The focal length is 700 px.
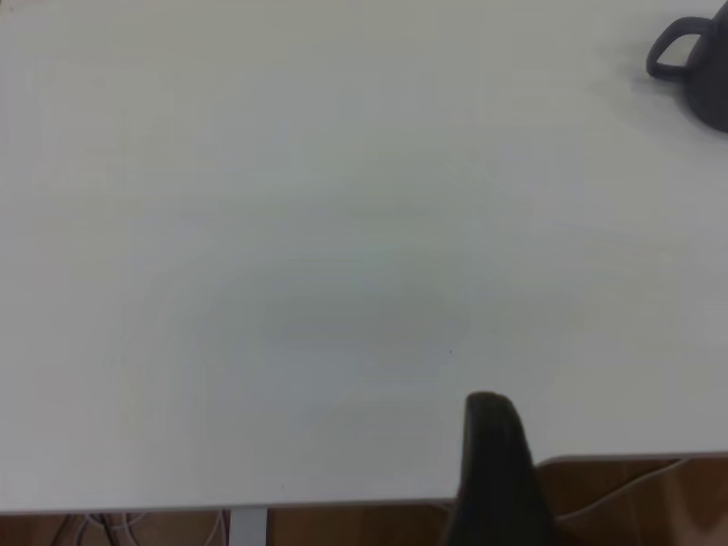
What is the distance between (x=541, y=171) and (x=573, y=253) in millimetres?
77

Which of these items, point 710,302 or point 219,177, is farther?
point 219,177

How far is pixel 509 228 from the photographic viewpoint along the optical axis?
54.0cm

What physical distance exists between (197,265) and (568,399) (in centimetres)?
28.3

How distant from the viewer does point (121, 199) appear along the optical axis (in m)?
0.557

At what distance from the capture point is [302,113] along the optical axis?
0.594m

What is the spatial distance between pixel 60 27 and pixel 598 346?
0.534 meters

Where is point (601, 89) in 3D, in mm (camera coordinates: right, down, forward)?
(201, -156, 601)

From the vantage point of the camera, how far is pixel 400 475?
45.6cm

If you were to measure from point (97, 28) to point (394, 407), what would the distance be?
436 millimetres

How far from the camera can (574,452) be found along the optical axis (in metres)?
0.460

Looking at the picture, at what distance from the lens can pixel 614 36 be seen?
24.77 inches

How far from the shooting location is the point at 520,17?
0.641m

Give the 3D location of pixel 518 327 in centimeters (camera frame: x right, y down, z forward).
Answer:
(11.1, 3.9, 50.2)

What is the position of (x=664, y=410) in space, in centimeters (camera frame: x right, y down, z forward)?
(20.1, 9.2, 47.3)

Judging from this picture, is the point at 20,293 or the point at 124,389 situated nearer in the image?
the point at 124,389

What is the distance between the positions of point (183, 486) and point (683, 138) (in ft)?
1.524

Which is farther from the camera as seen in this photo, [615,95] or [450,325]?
[615,95]

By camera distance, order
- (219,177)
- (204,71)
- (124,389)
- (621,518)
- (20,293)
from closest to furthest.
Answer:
(124,389), (20,293), (219,177), (204,71), (621,518)

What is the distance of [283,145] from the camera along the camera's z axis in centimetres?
57.9

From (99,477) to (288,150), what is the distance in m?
0.282

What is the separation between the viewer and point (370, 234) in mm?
539

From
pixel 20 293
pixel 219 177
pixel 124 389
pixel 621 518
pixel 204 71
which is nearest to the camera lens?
pixel 124 389
